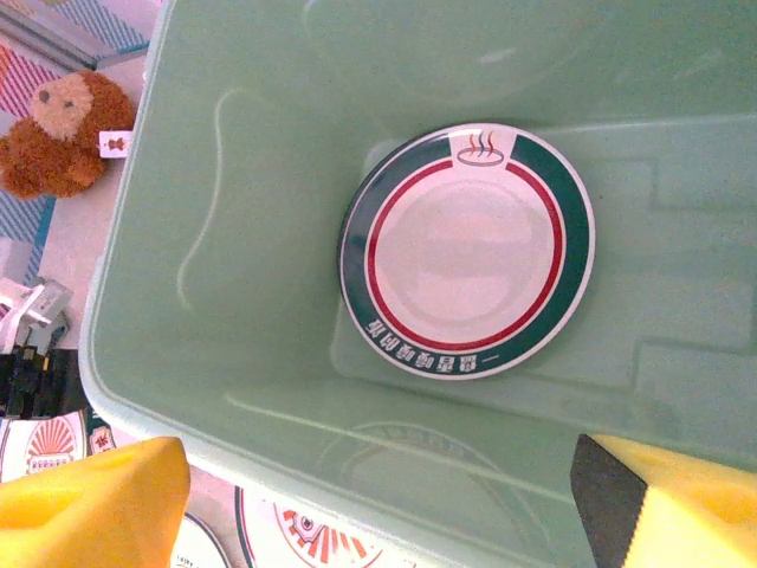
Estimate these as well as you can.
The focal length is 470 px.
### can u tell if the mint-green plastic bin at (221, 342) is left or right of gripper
left

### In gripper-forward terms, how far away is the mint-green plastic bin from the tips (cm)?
17.6 centimeters

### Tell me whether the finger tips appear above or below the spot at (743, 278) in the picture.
below

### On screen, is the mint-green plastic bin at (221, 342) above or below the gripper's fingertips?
above

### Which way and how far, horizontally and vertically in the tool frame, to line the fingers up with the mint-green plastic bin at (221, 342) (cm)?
left: 9.7 centimeters, down: 8.7 centimeters

